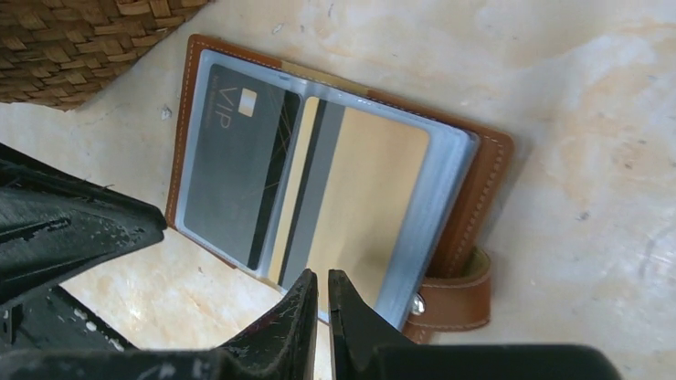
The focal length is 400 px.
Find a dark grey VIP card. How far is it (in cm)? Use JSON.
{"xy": [252, 109], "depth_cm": 17.4}
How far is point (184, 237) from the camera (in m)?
0.229
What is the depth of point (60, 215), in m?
0.151
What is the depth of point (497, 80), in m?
0.135
